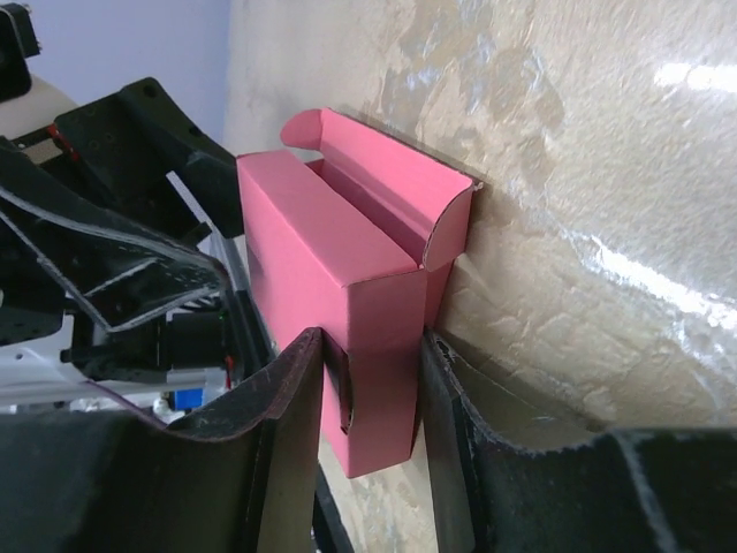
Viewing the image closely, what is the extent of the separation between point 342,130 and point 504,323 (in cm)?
12.5

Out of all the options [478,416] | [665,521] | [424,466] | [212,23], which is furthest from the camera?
[212,23]

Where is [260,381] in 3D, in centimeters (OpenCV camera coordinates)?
(-2.5, 2.1, 9.6)

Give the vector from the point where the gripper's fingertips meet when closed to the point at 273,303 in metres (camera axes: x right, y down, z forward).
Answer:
(-0.045, -0.009, 0.054)

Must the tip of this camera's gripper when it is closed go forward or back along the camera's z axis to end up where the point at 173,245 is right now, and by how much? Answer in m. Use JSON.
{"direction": "forward", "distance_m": 0.047}

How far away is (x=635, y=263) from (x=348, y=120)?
0.14 meters

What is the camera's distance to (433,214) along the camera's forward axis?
0.14 metres

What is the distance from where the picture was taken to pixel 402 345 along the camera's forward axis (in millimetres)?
132

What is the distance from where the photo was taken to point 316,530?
0.864 ft

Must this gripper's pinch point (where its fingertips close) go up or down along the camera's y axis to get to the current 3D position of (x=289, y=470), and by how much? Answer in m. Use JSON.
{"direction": "down", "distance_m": 0.018}

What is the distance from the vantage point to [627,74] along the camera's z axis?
0.288 ft

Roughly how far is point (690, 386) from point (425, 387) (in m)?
0.07

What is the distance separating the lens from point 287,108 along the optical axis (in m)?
0.32

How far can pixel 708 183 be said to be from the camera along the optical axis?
0.246 ft

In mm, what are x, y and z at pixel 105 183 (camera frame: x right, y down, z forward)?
(-143, -52, 235)

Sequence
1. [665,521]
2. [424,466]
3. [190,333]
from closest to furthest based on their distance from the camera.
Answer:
[665,521] < [424,466] < [190,333]

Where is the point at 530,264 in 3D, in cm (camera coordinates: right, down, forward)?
(3.8, -0.5, 11.2)

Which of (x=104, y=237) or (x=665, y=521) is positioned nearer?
(x=665, y=521)

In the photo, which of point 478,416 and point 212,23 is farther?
point 212,23

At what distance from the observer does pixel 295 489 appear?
0.09 m

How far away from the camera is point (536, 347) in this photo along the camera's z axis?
110 millimetres

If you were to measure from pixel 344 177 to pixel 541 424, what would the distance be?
15.3cm

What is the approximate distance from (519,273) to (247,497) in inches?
3.26

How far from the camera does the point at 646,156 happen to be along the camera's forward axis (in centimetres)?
8.4

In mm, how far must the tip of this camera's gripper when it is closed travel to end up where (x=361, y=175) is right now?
74

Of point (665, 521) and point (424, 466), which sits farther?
point (424, 466)

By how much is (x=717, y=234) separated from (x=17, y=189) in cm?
24.2
